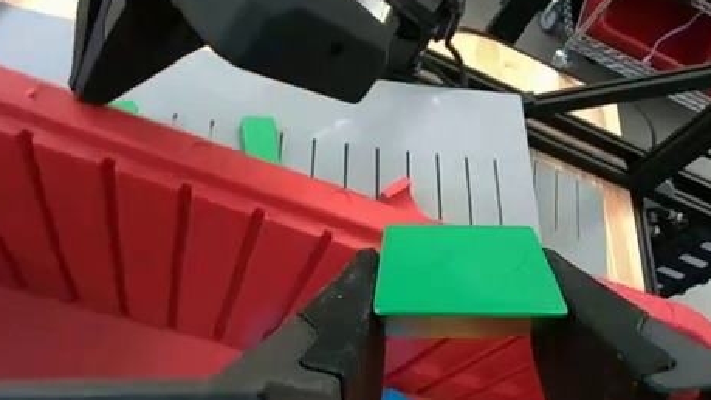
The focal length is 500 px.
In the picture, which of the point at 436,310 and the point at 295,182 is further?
the point at 295,182

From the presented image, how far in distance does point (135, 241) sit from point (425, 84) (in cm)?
40.4

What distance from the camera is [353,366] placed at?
0.222 feet

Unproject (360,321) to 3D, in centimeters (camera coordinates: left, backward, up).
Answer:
(-0.1, -7.4, -1.8)

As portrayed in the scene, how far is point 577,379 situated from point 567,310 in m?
0.01

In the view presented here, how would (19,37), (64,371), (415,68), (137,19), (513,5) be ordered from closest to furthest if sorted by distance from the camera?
(137,19) < (64,371) < (19,37) < (415,68) < (513,5)

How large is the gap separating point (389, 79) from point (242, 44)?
1.527 feet

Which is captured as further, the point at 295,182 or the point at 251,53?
the point at 295,182

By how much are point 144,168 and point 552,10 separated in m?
2.46

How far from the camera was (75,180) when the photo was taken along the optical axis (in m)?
0.23

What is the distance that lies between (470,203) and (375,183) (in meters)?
0.10

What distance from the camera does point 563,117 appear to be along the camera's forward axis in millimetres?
638

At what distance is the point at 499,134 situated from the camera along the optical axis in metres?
0.55

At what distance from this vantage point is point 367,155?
0.51m

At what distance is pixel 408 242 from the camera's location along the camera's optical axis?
9.8 cm

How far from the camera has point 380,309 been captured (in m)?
0.08

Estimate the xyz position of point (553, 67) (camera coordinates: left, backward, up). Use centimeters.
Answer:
(-30.2, -73.0, 20.2)

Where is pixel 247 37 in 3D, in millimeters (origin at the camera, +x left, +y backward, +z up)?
(26, -126, 40)

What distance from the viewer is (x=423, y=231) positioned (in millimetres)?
101

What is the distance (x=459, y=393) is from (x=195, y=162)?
0.27 m

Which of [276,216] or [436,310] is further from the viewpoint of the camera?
[276,216]

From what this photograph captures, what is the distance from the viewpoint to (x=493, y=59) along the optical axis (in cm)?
68.8

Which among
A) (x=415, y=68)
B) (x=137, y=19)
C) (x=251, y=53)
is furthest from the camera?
(x=415, y=68)
